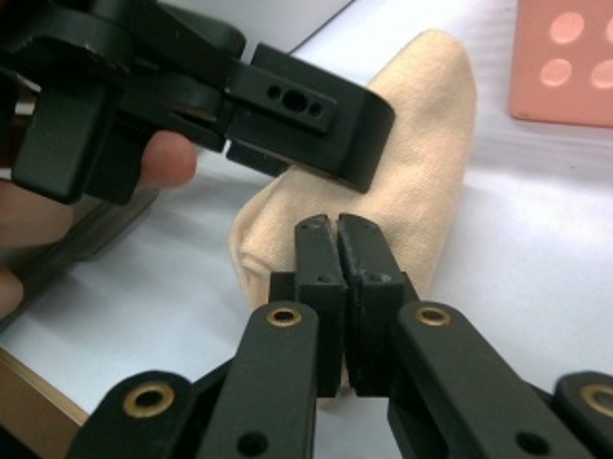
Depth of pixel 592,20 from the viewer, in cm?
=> 12.7
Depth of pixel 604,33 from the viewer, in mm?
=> 128
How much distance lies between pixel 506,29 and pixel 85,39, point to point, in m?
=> 0.217
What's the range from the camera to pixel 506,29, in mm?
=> 217
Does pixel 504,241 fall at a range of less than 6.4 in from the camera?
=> yep
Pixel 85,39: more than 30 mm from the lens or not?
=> yep
